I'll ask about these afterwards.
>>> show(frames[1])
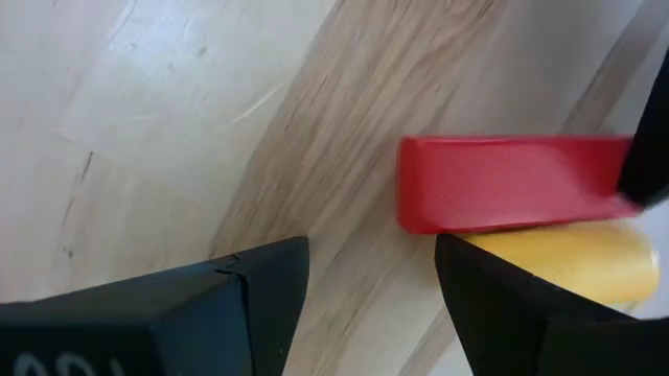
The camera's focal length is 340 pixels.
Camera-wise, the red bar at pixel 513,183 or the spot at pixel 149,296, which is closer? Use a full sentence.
In the depth comparison of the red bar at pixel 513,183 and the spot at pixel 149,296, the closer one is the spot at pixel 149,296.
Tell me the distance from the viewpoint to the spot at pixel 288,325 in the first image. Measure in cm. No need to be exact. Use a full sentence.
As far as I can tell, the spot at pixel 288,325 in the first image is 9 cm from the camera.
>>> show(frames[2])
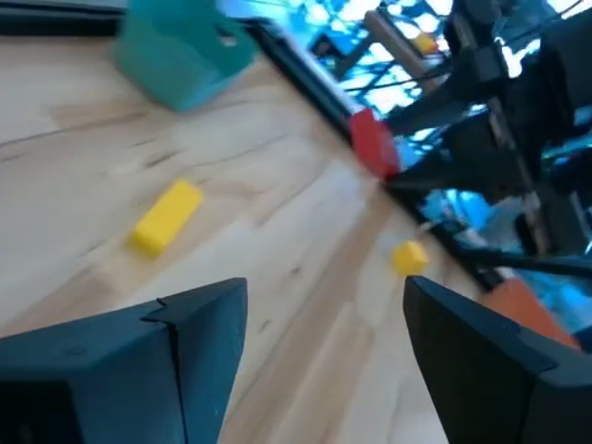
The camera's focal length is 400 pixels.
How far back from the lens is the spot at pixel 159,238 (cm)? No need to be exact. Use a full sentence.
The spot at pixel 159,238 sits 28 cm from the camera.
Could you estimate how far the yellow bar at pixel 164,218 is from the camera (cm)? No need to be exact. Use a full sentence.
Relative to the camera, the yellow bar at pixel 164,218 sits at a depth of 29 cm.
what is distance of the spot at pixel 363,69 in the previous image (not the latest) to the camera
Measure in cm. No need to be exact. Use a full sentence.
From the lens, the spot at pixel 363,69 in the previous image (not the latest) is about 10 cm away.
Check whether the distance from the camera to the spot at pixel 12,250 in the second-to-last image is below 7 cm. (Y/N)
N
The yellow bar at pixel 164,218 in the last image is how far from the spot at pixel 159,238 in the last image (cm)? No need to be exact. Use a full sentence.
The yellow bar at pixel 164,218 in the last image lies at a distance from the spot at pixel 159,238 in the last image of about 2 cm.
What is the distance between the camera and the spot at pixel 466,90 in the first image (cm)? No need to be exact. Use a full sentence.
The image puts the spot at pixel 466,90 in the first image at a depth of 11 cm.
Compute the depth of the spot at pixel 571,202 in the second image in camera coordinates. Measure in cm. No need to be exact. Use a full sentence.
From where the picture was taken, the spot at pixel 571,202 in the second image is about 23 cm away.
